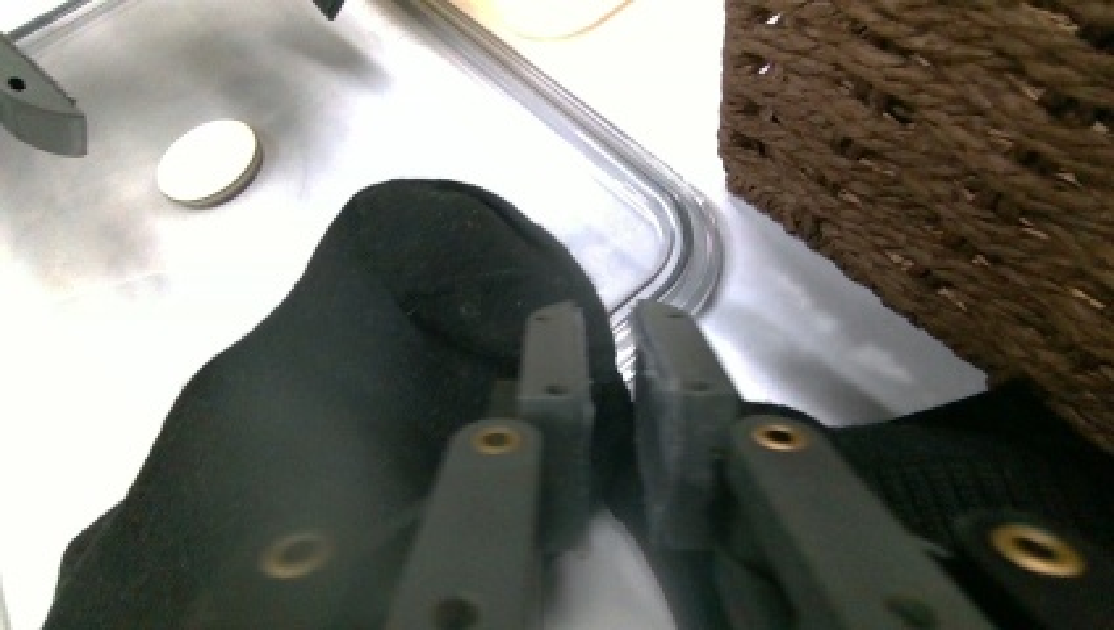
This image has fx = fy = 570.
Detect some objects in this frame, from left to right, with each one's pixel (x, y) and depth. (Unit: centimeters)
metal tray: [114, 295]; 17.6 cm
round white lid: [214, 161]; 19.1 cm
brown woven basket: [955, 158]; 9.8 cm

